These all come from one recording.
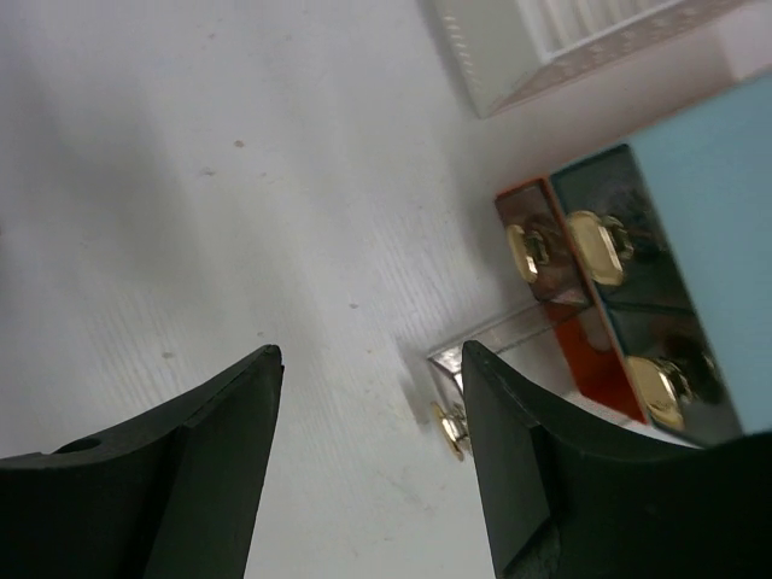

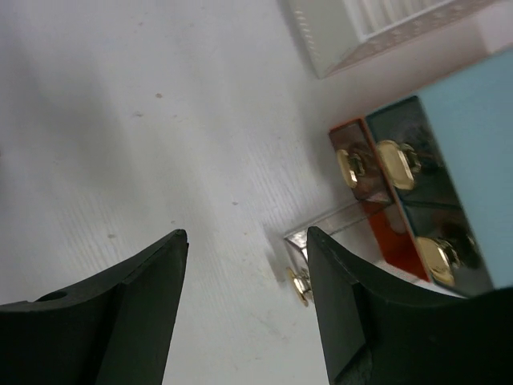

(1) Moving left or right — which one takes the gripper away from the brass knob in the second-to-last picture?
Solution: left
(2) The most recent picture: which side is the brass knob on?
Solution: right
